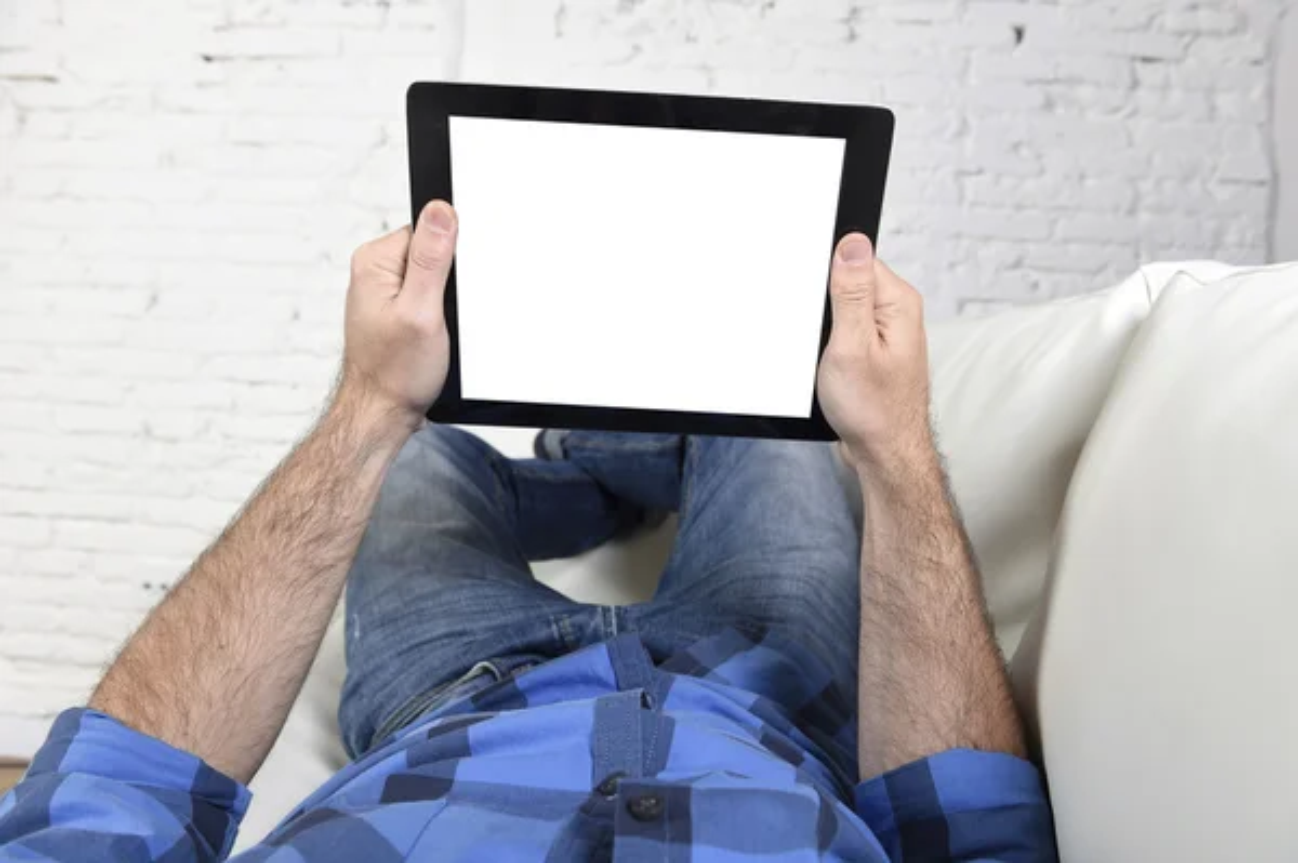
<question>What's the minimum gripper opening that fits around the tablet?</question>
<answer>roughly 26 cm</answer>
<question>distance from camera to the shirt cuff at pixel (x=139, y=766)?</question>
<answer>roughly 97 cm</answer>
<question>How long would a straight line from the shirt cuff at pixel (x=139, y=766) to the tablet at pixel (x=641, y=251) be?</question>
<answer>roughly 39 cm</answer>
